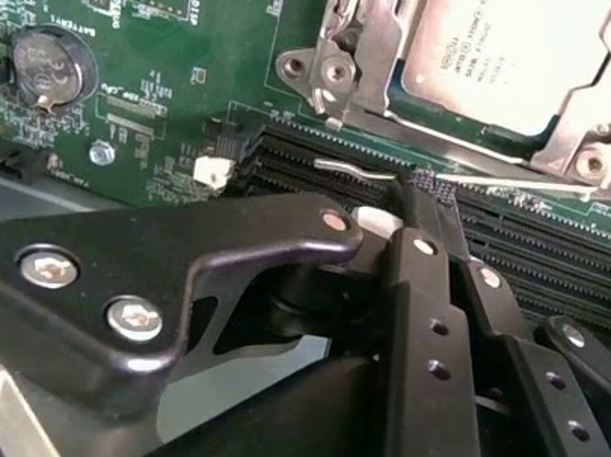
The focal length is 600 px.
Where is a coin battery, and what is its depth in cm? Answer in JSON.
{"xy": [50, 65], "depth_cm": 16.4}
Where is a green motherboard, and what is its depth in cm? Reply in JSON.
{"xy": [180, 62], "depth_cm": 16.4}
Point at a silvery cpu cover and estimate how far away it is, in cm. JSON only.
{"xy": [601, 107], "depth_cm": 14.5}
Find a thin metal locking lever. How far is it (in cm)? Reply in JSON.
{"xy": [346, 166], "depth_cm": 16.7}
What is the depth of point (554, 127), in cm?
14.9
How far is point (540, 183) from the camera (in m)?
0.163
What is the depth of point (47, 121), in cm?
18.2
